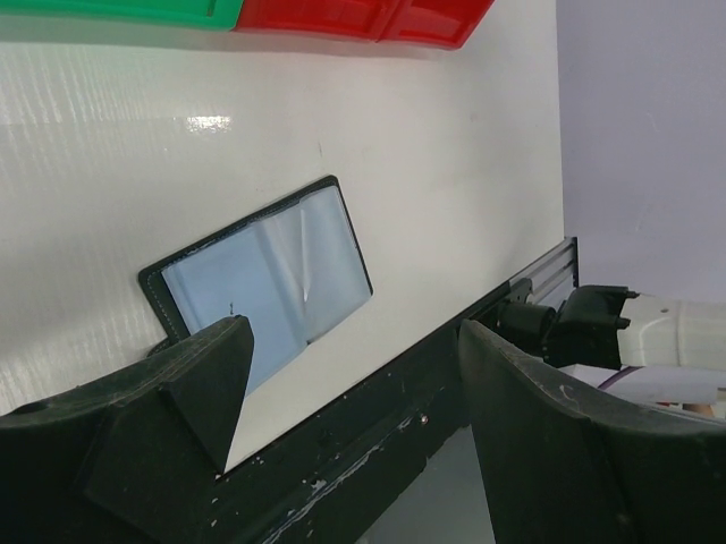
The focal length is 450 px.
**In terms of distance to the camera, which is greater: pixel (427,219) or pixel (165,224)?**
pixel (427,219)

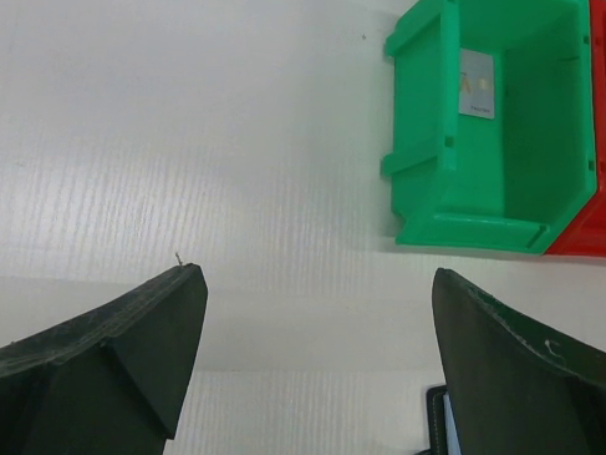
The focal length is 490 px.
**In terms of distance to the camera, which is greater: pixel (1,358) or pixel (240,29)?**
pixel (240,29)

